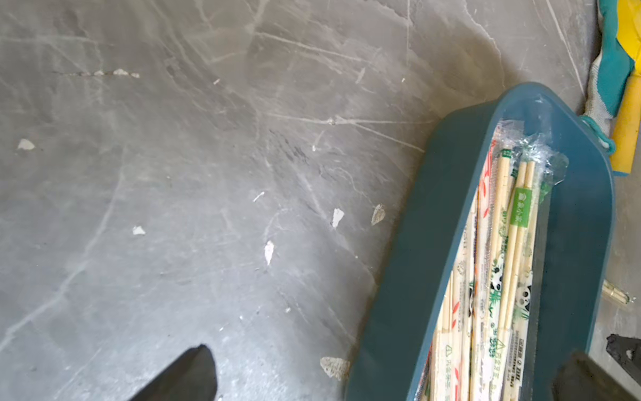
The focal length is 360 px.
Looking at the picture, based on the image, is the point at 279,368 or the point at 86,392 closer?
the point at 86,392

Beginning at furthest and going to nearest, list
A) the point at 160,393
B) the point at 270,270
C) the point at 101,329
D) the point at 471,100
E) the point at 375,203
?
the point at 471,100 > the point at 375,203 > the point at 270,270 > the point at 101,329 > the point at 160,393

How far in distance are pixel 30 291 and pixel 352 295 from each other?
147 mm

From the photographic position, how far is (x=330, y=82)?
204mm

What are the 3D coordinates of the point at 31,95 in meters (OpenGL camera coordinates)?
(-0.108, 0.039, -0.152)

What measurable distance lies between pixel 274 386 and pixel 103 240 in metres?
0.110

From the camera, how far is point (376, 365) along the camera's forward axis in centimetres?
19.9

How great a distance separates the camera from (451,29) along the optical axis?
240mm

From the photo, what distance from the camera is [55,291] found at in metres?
0.163

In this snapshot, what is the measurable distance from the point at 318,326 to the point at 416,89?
15.3 cm

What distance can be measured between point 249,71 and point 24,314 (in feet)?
0.424

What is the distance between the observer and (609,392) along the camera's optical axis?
0.231 feet

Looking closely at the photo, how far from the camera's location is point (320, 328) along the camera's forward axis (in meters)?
0.217

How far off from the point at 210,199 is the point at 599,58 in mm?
389

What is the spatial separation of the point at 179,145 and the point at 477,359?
22.0 centimetres

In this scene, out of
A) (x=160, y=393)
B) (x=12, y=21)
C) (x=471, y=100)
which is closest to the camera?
(x=160, y=393)

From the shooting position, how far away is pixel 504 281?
0.248 meters

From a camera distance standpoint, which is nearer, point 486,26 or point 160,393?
point 160,393

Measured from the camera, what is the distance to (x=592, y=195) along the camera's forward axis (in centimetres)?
24.5

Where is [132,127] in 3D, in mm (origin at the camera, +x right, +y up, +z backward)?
(-79, 31, -167)

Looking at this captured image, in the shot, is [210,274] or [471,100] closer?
[210,274]

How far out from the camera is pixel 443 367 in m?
0.229

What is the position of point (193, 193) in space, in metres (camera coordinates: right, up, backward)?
(-0.058, 0.004, -0.180)
